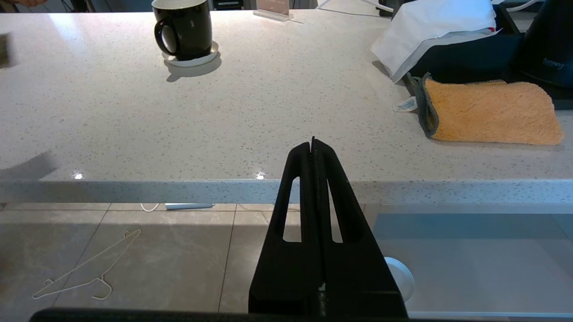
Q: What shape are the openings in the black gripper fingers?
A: They are long, narrow slots with slanted ends.
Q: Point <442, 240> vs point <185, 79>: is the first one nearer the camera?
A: No.
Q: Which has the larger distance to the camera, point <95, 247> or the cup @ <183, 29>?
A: Farther: point <95, 247>
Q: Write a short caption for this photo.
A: Robot gripper facing a kitchen-style counter
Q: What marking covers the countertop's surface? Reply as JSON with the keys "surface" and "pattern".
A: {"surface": "countertop", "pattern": "fine speckles"}
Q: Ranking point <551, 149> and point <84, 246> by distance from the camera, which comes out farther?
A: It would be point <84, 246>.
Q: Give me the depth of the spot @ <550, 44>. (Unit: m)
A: Estimated at 0.398 m.
